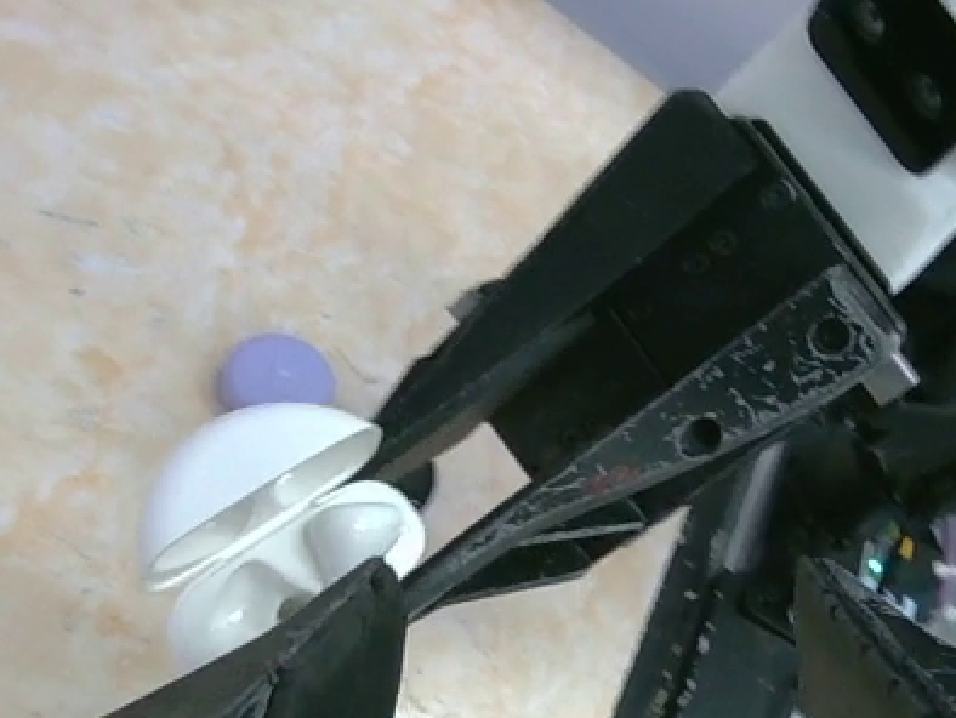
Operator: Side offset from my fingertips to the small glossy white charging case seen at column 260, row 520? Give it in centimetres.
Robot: 5.8 centimetres to the left
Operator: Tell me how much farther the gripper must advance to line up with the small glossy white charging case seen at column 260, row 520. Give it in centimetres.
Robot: approx. 1.5 centimetres
